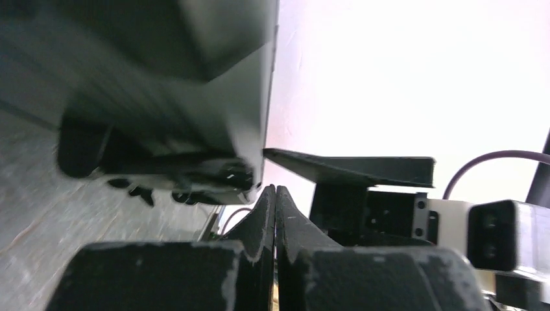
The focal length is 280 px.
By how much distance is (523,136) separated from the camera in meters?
0.78

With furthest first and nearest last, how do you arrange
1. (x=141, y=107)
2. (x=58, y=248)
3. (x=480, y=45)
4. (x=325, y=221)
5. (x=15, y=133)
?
(x=480, y=45) → (x=325, y=221) → (x=58, y=248) → (x=15, y=133) → (x=141, y=107)

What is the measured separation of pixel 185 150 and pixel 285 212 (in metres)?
0.04

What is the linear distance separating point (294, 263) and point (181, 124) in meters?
0.06

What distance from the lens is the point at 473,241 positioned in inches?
7.36

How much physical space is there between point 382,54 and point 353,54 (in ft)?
0.26

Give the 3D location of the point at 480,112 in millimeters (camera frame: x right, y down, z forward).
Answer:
(556, -122, 766)

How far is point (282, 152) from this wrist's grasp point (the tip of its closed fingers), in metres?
0.05

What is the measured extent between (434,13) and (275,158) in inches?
29.73

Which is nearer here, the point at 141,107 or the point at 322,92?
the point at 141,107

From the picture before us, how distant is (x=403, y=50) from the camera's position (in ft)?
2.43

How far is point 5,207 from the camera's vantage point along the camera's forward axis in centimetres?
12.0

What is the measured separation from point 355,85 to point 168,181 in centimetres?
72.4

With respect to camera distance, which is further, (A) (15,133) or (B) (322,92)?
(B) (322,92)

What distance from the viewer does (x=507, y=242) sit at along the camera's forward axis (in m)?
0.16

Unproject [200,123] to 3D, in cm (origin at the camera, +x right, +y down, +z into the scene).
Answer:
(-2.4, -1.0, 8.4)

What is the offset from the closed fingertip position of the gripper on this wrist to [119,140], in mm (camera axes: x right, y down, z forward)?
(-52, -24, -55)

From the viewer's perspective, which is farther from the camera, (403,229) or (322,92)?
(322,92)

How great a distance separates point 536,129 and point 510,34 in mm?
275

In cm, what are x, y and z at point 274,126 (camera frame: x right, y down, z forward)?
(-1.6, -8.5, 79.4)

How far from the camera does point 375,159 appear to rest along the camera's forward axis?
0.677 feet

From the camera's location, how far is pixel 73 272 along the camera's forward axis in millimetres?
32

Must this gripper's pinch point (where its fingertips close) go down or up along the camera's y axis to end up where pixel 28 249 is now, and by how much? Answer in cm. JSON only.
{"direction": "down", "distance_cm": 2.6}

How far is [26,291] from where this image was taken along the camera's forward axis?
0.14 meters

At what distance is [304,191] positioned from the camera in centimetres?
82.2

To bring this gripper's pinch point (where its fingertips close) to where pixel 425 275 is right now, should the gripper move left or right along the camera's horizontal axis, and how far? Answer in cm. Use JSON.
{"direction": "right", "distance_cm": 1.8}

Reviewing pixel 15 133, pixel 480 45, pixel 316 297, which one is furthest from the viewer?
pixel 480 45
